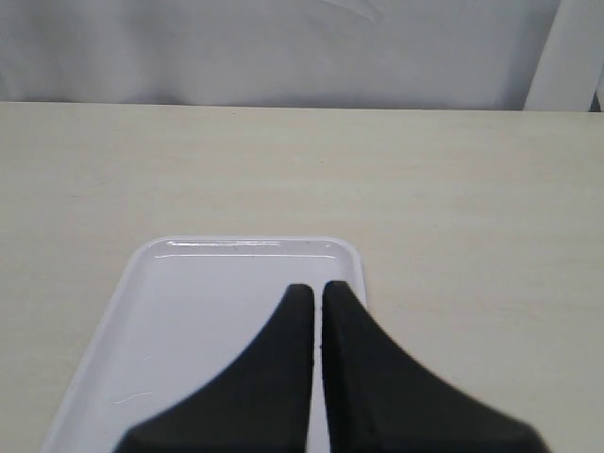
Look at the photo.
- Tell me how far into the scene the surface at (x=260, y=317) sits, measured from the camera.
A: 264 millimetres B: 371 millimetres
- B
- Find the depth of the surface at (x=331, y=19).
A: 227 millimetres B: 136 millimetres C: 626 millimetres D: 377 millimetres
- C
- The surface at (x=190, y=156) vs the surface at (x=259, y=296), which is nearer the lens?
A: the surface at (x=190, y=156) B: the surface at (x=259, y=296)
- B
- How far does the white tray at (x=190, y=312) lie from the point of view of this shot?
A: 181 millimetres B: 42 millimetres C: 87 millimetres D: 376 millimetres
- D
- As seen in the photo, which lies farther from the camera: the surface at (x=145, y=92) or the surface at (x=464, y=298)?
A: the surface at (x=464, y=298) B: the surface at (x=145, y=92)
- B
